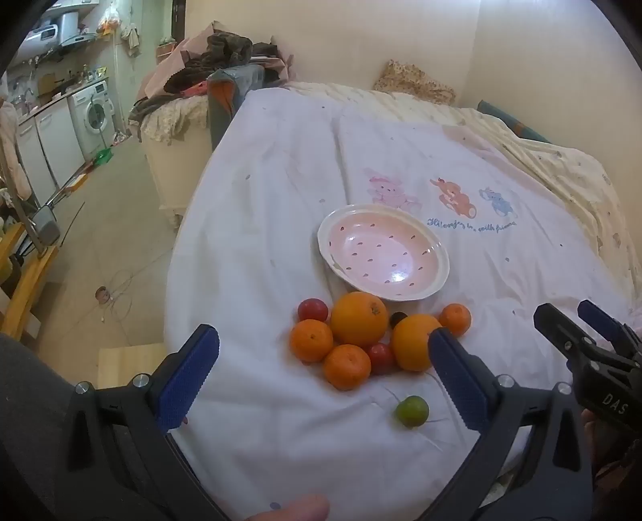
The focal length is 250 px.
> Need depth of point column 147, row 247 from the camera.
about 92.9 cm
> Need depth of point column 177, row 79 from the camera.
about 55.5 cm
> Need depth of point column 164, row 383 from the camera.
about 6.1 cm
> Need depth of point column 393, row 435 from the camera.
about 18.3 cm
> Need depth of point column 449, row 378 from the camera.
about 8.0 cm
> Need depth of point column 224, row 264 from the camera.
about 28.4 cm
